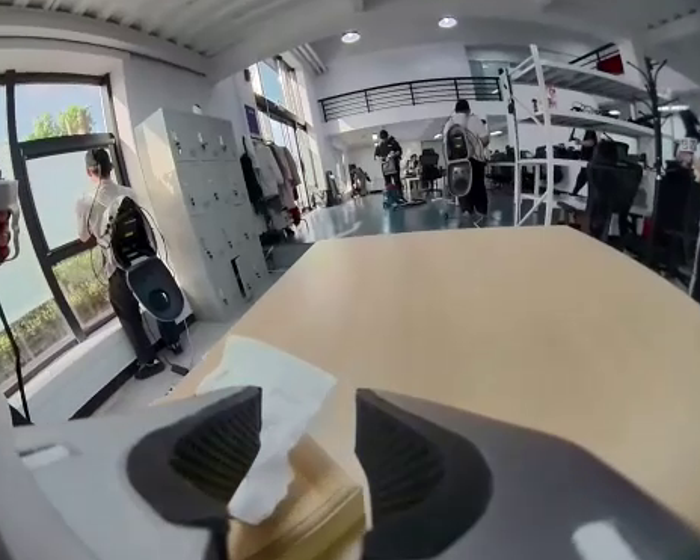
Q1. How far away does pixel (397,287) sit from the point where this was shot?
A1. From the lens, pixel (397,287) is about 50.0 cm away.

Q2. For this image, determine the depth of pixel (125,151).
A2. Pixel (125,151) is at a depth of 121.0 cm.

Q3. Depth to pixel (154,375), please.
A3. Pixel (154,375) appears at a camera distance of 120.9 cm.

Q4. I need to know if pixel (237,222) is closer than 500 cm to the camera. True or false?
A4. True.

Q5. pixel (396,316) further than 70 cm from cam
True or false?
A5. False.

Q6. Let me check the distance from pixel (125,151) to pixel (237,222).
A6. From pixel (125,151) to pixel (237,222) it is 124.5 cm.

